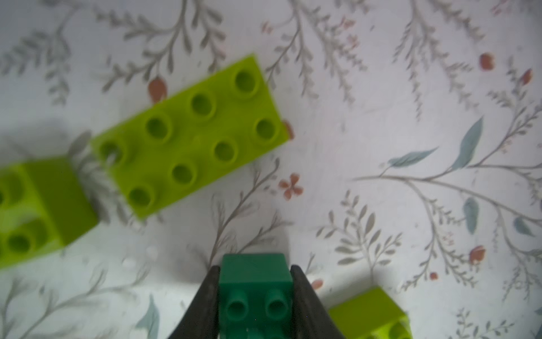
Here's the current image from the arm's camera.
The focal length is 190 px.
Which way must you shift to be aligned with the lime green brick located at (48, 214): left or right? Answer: Left
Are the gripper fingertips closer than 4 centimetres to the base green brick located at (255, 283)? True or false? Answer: True
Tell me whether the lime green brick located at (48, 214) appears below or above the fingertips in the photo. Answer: Above
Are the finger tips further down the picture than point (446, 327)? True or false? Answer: False
